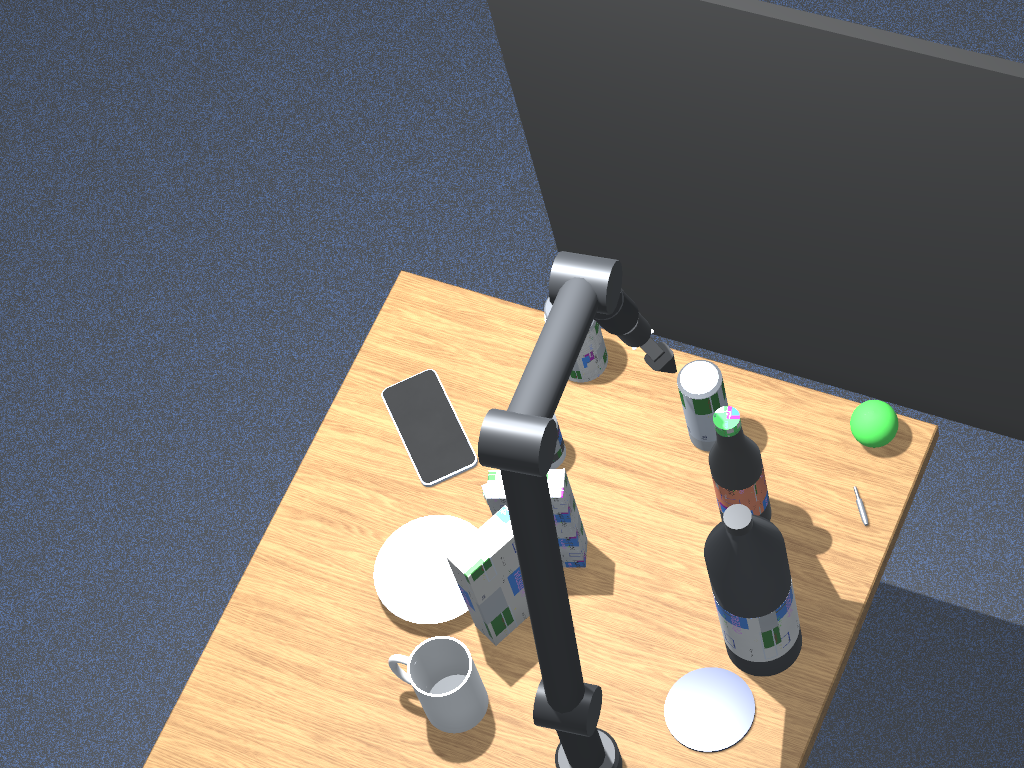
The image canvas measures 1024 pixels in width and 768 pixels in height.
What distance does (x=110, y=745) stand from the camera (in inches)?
153.45

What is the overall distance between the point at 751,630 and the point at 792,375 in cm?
109.2

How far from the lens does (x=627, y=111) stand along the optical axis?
3.578 m

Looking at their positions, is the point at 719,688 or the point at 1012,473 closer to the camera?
the point at 719,688

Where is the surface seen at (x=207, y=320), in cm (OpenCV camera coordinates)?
(-47.9, -10.0, 424.7)

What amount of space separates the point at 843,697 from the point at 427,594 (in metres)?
0.801

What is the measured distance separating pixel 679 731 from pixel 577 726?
0.213 metres

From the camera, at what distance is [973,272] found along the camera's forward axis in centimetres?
356.1

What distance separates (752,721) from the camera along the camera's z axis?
10.001ft

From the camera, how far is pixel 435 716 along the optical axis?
121.09 inches

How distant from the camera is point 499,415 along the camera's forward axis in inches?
100.46

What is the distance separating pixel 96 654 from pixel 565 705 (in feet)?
4.245

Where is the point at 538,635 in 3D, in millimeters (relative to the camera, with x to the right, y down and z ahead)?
(27, 259, 2780)

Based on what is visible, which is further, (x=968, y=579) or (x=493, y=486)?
(x=968, y=579)

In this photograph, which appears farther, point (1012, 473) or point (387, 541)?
point (1012, 473)

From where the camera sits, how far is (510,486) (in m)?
2.585

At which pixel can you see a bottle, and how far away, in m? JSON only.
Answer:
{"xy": [753, 592], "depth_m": 2.893}

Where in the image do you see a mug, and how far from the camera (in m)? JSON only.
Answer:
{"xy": [444, 683], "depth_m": 3.138}

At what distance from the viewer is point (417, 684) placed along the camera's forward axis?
308.1cm
